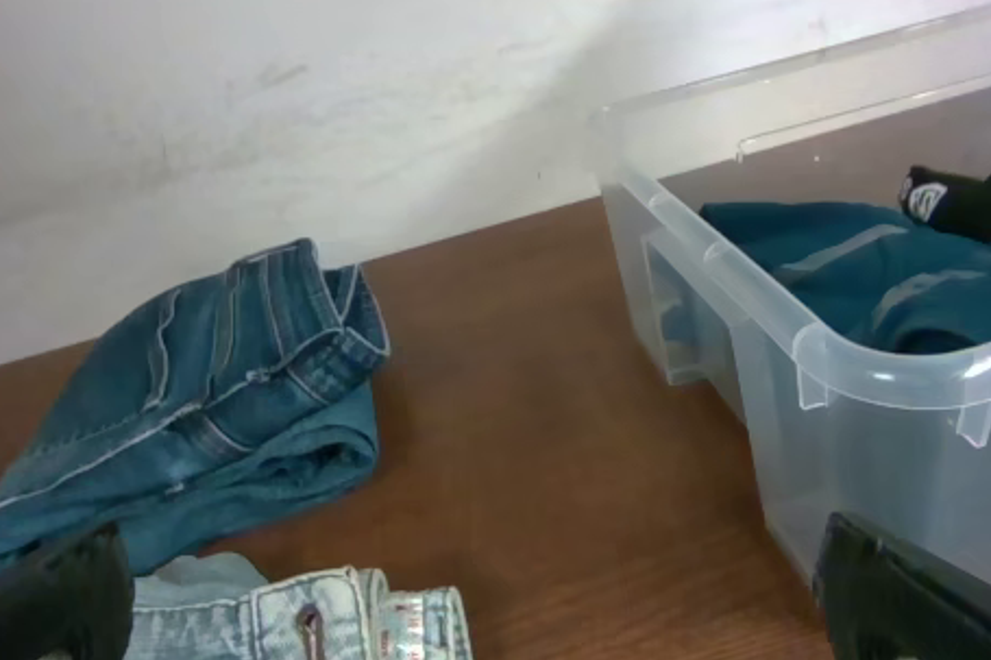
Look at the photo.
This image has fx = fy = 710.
[request] Would lifting the container at pixel (987,445) straight up in the picture leave it on the right side of the image?
[reply] yes
[request] If the image were rotated 180 degrees, which side would the teal garment at pixel (909,288) be on, left or right?
[reply] left
[request] If I pad the canvas so the teal garment at pixel (909,288) ends up centred, which side needs the extra padding, right or left?
[reply] right
